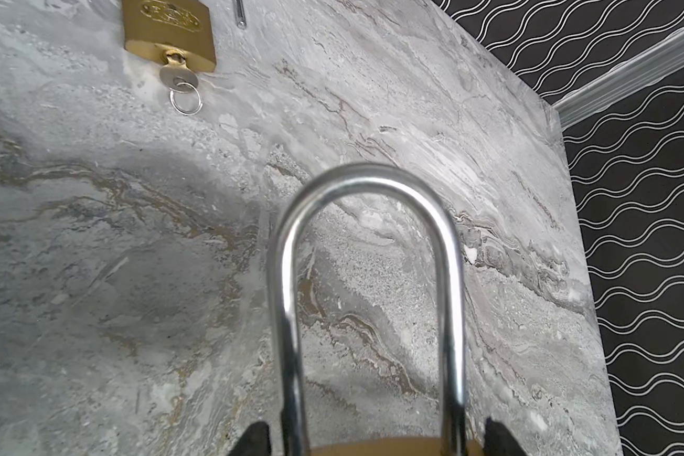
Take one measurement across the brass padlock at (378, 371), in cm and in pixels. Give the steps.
Real size ≈ 4.1 cm
Opposite edges: (280, 371), (463, 371)
Size in pixels = 463 - 280 = 183 px
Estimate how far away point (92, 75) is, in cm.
18.9
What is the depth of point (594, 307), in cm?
53.4
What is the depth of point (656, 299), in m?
0.520
